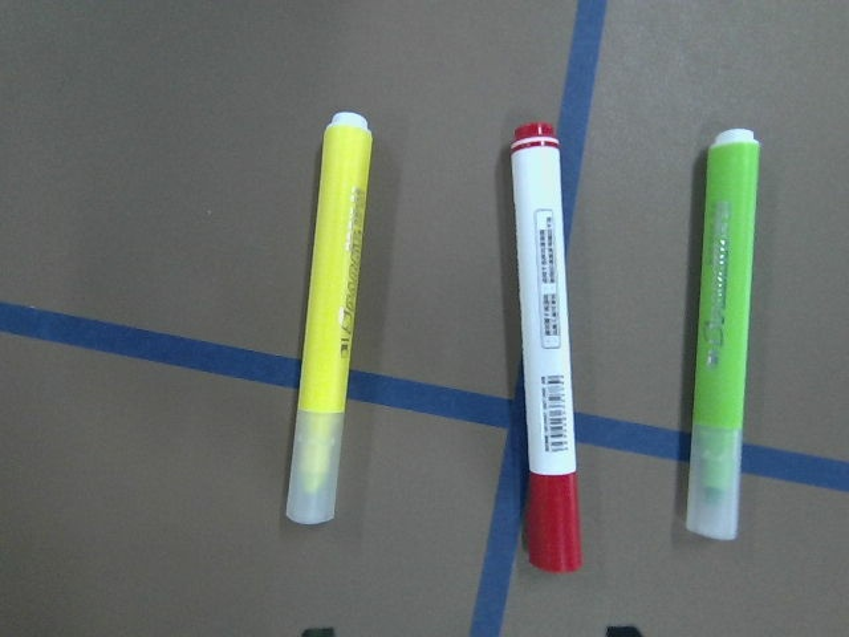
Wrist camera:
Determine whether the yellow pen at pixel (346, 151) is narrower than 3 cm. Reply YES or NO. YES
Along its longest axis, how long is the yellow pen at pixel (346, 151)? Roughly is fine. My estimate is 13 cm.
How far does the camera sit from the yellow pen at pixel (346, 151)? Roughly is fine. The yellow pen at pixel (346, 151) sits about 20 cm away.
